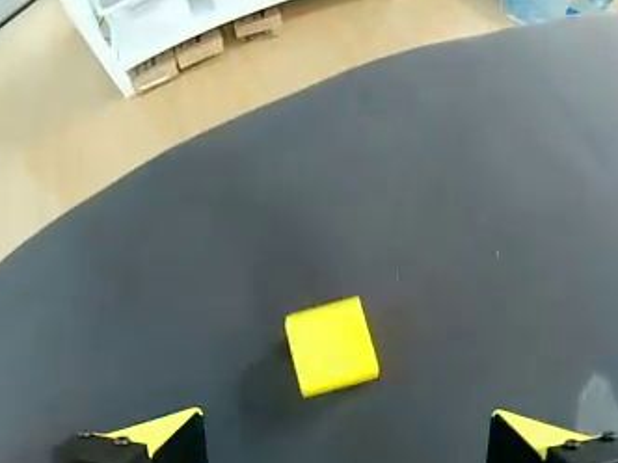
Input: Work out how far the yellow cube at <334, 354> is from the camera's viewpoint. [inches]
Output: It's about 5.7 inches away.
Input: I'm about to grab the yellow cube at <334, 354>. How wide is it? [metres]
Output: I'd put it at 0.030 metres.
